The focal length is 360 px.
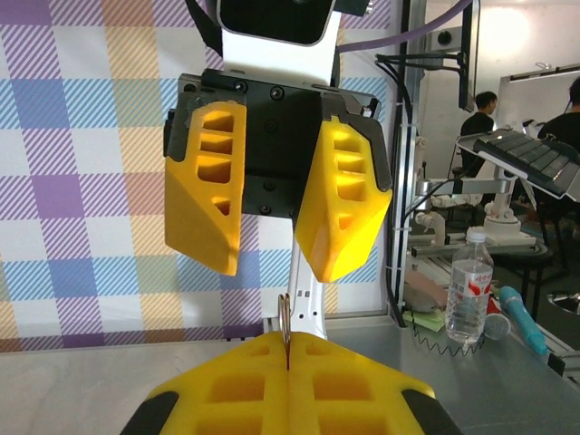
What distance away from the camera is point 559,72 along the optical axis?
154.66 inches

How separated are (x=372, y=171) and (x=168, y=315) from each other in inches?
29.78

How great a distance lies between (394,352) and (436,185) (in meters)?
0.344

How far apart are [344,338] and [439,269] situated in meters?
0.485

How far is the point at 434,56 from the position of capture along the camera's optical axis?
555 mm

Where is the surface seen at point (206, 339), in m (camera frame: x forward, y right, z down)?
(0.810, -0.180, 0.275)

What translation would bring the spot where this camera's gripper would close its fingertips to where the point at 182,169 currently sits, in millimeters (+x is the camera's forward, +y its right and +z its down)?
(18, -33, -51)

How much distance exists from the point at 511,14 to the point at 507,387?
489.9 centimetres

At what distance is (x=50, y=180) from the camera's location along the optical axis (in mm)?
694

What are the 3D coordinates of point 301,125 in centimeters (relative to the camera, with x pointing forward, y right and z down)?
(16.3, 0.7, -4.3)

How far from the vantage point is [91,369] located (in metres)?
0.647

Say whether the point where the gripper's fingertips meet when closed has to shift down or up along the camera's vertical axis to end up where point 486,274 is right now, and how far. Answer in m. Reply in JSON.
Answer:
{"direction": "down", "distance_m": 0.067}

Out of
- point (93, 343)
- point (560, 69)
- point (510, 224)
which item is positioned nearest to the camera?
point (93, 343)

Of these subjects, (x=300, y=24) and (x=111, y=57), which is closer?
(x=300, y=24)

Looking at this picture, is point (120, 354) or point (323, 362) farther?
point (120, 354)

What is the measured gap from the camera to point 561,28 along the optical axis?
160.01 inches

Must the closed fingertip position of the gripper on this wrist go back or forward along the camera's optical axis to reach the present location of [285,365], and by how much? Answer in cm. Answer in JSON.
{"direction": "back", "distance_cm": 2.0}

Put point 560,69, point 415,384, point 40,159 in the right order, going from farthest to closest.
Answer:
point 560,69 > point 40,159 > point 415,384

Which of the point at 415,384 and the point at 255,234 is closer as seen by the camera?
the point at 415,384

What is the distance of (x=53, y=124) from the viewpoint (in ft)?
2.185

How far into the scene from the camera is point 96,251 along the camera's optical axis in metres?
0.739

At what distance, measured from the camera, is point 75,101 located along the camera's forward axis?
659 mm

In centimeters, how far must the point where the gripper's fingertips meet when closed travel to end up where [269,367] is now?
2.1

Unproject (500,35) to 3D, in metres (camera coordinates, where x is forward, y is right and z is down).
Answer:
(4.118, 2.523, -2.139)

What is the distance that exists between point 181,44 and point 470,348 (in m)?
0.792

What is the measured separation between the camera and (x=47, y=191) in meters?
0.698

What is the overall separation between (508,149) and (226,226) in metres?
0.613
